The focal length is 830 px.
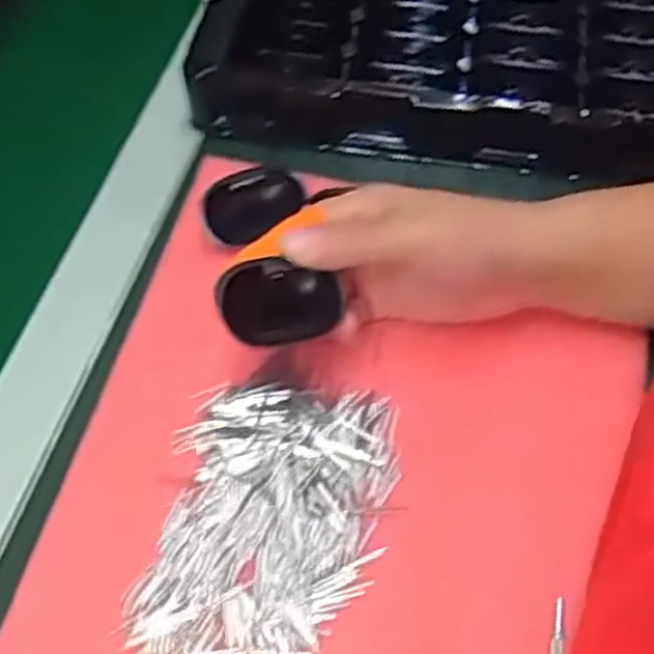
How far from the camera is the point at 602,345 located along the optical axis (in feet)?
1.369

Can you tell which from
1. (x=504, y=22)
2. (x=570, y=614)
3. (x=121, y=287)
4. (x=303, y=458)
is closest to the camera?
(x=570, y=614)

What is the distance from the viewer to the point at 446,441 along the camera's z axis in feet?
1.315

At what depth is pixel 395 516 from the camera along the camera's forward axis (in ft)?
1.258

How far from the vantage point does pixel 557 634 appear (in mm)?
348

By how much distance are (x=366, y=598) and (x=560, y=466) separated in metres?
0.108

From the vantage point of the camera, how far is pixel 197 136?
520 millimetres

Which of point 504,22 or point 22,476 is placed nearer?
point 22,476

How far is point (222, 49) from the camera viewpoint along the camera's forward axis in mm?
500

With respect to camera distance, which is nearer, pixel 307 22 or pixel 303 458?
pixel 303 458

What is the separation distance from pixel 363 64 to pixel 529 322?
19.5cm

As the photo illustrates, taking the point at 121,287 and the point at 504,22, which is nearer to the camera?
the point at 121,287

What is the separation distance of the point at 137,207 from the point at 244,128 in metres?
0.080

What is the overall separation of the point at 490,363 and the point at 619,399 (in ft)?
0.218

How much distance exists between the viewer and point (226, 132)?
0.512 metres

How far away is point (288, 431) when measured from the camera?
0.406m

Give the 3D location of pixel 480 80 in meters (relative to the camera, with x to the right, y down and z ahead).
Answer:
(0.092, -0.148, 0.484)

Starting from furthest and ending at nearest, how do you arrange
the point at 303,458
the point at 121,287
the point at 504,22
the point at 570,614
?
1. the point at 504,22
2. the point at 121,287
3. the point at 303,458
4. the point at 570,614

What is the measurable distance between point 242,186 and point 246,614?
0.714 ft

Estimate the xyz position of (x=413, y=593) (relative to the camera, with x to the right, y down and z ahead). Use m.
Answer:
(0.038, 0.117, 0.366)

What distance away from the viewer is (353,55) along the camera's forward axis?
0.501m

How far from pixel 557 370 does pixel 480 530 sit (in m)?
0.092

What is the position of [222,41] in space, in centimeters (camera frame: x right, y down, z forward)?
(-6.2, -17.2, 50.3)
